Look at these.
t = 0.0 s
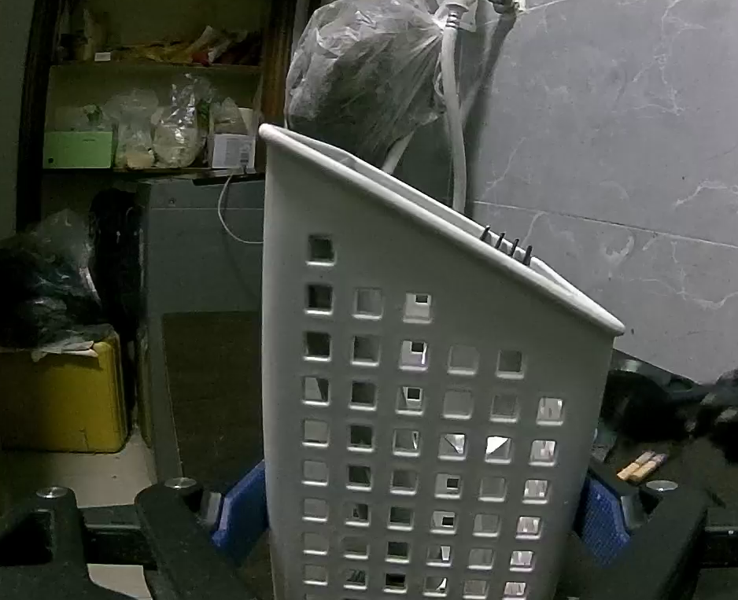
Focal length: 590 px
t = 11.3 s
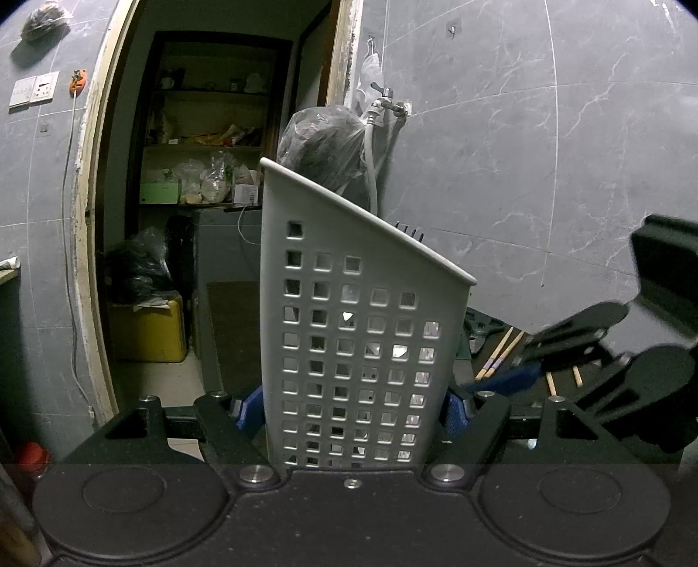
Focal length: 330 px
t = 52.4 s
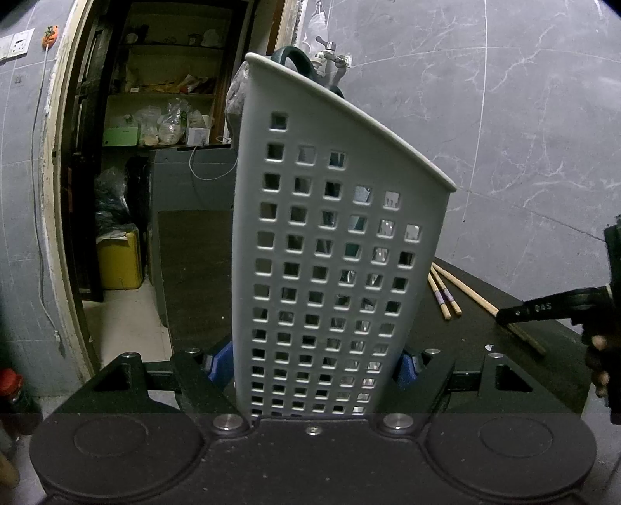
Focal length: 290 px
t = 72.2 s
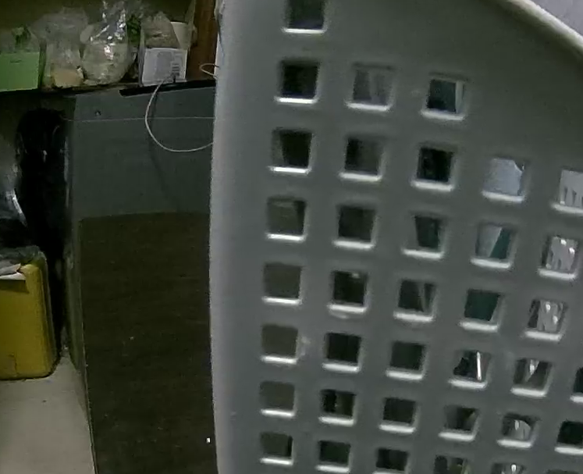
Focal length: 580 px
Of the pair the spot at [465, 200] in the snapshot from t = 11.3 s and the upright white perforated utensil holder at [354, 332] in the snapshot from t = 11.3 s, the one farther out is the spot at [465, 200] in the snapshot from t = 11.3 s.
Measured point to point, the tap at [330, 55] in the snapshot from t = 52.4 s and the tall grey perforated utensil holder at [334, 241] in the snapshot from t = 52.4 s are 0.87 meters apart.
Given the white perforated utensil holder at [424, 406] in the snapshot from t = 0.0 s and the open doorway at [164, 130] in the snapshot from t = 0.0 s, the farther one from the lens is the open doorway.
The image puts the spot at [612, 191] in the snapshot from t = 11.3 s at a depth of 0.36 meters.
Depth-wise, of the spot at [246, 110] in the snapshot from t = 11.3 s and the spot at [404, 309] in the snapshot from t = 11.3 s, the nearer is the spot at [404, 309] in the snapshot from t = 11.3 s.
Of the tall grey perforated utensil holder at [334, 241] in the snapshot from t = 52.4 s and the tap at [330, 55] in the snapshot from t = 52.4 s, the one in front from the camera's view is the tall grey perforated utensil holder.
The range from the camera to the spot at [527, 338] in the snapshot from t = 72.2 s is 0.08 meters.
